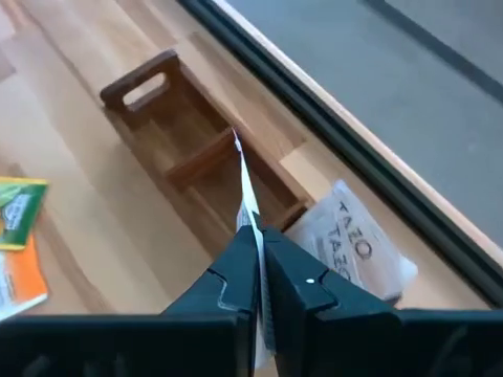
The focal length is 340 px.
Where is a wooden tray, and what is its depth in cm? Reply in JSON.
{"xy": [174, 127], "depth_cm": 31.0}
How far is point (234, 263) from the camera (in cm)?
7.8
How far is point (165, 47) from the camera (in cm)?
35.6
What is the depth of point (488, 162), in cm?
122.0
